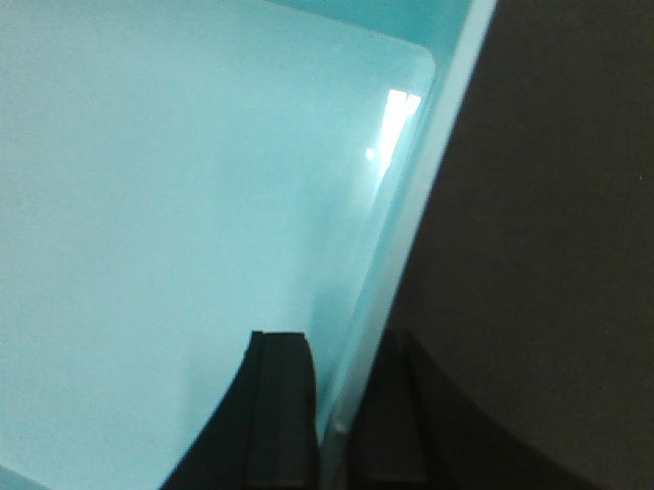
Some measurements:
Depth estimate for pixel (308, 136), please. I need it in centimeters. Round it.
20

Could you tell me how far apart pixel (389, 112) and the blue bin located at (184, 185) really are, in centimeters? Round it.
9

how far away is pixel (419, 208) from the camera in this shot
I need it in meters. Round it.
0.16

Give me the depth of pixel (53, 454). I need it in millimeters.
200

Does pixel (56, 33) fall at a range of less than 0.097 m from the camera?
nope

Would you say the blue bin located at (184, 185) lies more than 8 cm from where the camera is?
yep

